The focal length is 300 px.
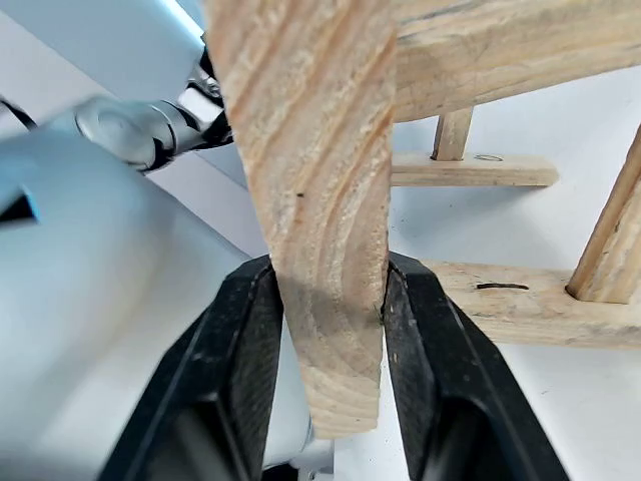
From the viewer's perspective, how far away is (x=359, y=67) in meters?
0.062

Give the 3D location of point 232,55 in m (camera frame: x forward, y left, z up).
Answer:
(0.061, 0.019, 0.039)

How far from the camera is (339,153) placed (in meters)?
0.068

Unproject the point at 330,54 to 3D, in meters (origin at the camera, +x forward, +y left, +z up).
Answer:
(0.061, -0.001, 0.039)

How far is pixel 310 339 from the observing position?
0.093 meters

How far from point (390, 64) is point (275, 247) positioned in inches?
1.84

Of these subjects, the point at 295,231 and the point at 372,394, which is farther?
the point at 372,394

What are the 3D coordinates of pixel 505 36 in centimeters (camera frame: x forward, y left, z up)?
(8.2, -4.8, 5.8)

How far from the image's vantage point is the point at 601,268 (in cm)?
11.5

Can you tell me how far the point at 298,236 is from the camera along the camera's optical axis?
0.075 m

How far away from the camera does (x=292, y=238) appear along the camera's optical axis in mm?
75

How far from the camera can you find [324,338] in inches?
3.65

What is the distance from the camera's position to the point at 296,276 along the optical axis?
8.0 centimetres

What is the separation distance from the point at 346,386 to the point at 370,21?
10.5cm

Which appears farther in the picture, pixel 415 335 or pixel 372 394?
pixel 372 394

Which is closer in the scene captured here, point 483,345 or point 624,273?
point 483,345

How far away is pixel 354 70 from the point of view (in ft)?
0.204

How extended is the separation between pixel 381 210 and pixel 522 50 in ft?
0.209
